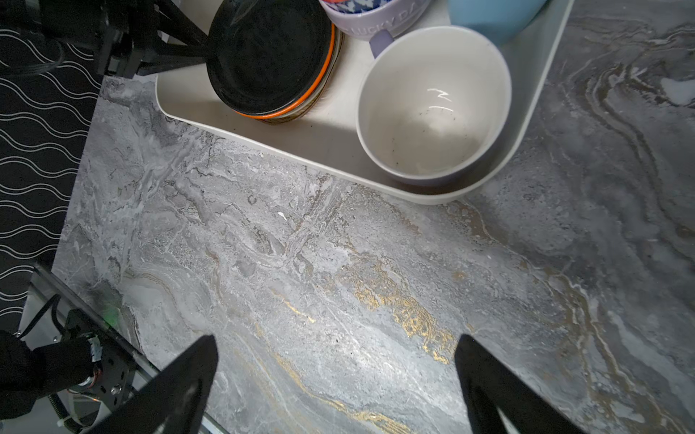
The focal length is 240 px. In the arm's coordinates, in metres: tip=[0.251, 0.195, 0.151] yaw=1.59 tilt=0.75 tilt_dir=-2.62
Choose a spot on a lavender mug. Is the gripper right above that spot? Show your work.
Lavender mug: pixel (433, 101)
Where the gripper would land: (396, 295)
Gap right in the image ~ 0.043 m
Gap up in the image ~ 0.157 m
Image right, in the arm's axes = (cos(yaw), sin(yaw)) = (cos(1.59), sin(1.59)) = (-0.019, 1.000)
Image up, in the arm's axes = (-sin(yaw), cos(yaw)) = (-1.000, -0.019)
Move = gap right * image right + gap up * image up = 0.043 * (-0.019, 1.000) + 0.157 * (-1.000, -0.019) = (-0.158, 0.040) m
Target = tip + move = (0.251, 0.195) + (-0.158, 0.040) = (0.093, 0.235) m
Length of the move = sqrt((-0.158)**2 + 0.040**2) = 0.163 m
Lined up (within 0.02 m)? 0.163 >= 0.02, so no
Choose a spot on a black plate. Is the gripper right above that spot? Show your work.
Black plate: pixel (267, 56)
Where the gripper would land: (396, 295)
Gap right in the image ~ -0.129 m
Gap up in the image ~ 0.248 m
Image right, in the arm's axes = (cos(yaw), sin(yaw)) = (cos(1.59), sin(1.59)) = (-0.019, 1.000)
Image up, in the arm's axes = (-sin(yaw), cos(yaw)) = (-1.000, -0.019)
Move = gap right * image right + gap up * image up = -0.129 * (-0.019, 1.000) + 0.248 * (-1.000, -0.019) = (-0.246, -0.134) m
Target = tip + move = (0.251, 0.195) + (-0.246, -0.134) = (0.005, 0.061) m
Length of the move = sqrt((-0.246)**2 + (-0.134)**2) = 0.280 m
Lined up (within 0.02 m)? 0.280 >= 0.02, so no
